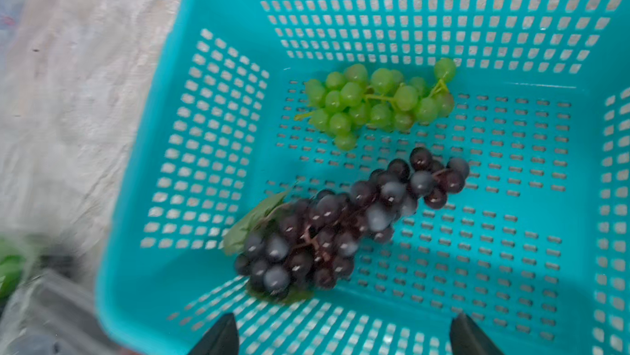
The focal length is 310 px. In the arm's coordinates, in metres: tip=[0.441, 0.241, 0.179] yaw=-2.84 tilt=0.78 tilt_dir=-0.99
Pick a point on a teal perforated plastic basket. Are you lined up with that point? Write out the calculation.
Teal perforated plastic basket: pixel (620, 245)
Spot straight below the gripper: (413, 280)
Error right in the image ≈ 0.133 m
Error up in the image ≈ 0.025 m
Image right, in the arm's axes = (cos(yaw), sin(yaw)) = (cos(-2.84), sin(-2.84)) = (-0.955, -0.297)
Image up, in the arm's axes = (-sin(yaw), cos(yaw)) = (0.297, -0.955)
Move = error right * image right + error up * image up = 0.133 * (-0.955, -0.297) + 0.025 * (0.297, -0.955) = (-0.120, -0.063) m
New position = tip + move = (0.441, 0.241) + (-0.120, -0.063) = (0.321, 0.178) m
Length of the move = sqrt((-0.120)^2 + (-0.063)^2) = 0.136 m
Lined up (within 0.02 m)? 0.136 >= 0.02, so no
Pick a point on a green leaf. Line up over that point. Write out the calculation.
Green leaf: pixel (235, 237)
Spot straight below the gripper: (413, 280)
Error right in the image ≈ -0.144 m
Error up in the image ≈ 0.030 m
Image right, in the arm's axes = (cos(yaw), sin(yaw)) = (cos(-2.84), sin(-2.84)) = (-0.955, -0.297)
Image up, in the arm's axes = (-sin(yaw), cos(yaw)) = (0.297, -0.955)
Move = error right * image right + error up * image up = -0.144 * (-0.955, -0.297) + 0.030 * (0.297, -0.955) = (0.146, 0.014) m
New position = tip + move = (0.441, 0.241) + (0.146, 0.014) = (0.587, 0.255) m
Length of the move = sqrt(0.146^2 + 0.014^2) = 0.147 m
Lined up before moving (within 0.02 m)? 0.147 >= 0.02, so no
